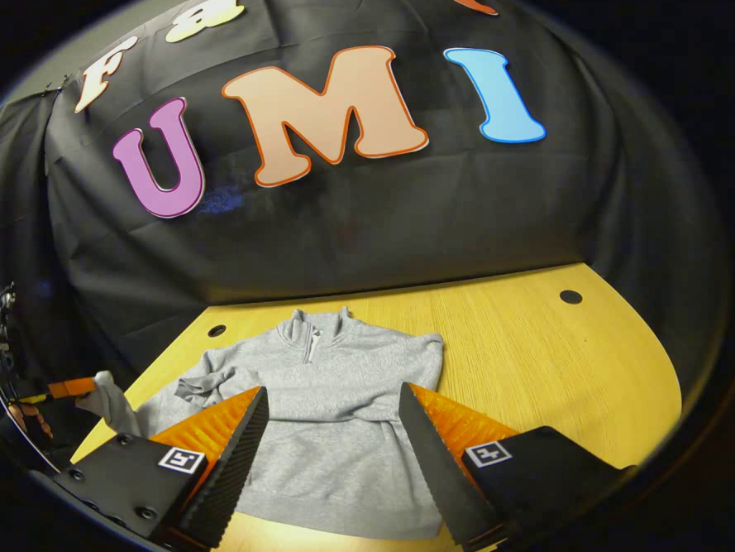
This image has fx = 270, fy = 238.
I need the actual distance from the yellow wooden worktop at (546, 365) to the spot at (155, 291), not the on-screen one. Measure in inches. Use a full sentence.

The direct distance between the yellow wooden worktop at (546, 365) and the spot at (155, 291) works out to 39.0 inches.

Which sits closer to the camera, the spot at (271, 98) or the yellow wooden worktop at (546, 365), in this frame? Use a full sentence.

In the comparison between the spot at (271, 98) and the yellow wooden worktop at (546, 365), the closer to the camera is the yellow wooden worktop at (546, 365).

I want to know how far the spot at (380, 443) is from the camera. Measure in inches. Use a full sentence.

From the viewpoint of this photo, the spot at (380, 443) is 11.2 inches away.

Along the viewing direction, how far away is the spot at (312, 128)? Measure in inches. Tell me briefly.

The spot at (312, 128) sits 18.0 inches from the camera.

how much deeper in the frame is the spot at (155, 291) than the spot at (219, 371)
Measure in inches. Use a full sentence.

Relative to the camera, the spot at (155, 291) is deeper than the spot at (219, 371) by 6.5 inches.

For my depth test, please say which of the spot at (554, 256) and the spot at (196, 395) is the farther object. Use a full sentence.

Of the spot at (554, 256) and the spot at (196, 395), the one farther from the camera is the spot at (554, 256).

